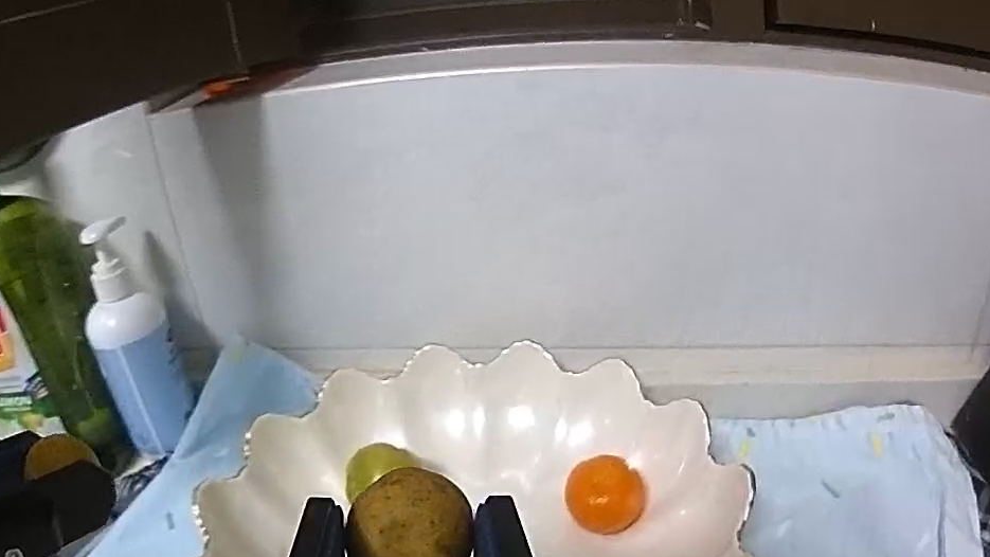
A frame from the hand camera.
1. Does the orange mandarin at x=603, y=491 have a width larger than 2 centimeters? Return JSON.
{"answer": true}
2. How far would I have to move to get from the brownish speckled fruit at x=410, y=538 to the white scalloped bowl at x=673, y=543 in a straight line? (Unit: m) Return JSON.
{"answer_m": 0.249}
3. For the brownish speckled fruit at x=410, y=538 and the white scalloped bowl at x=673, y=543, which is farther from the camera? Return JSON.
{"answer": "white scalloped bowl"}
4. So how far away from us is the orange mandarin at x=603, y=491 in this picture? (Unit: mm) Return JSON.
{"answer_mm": 334}
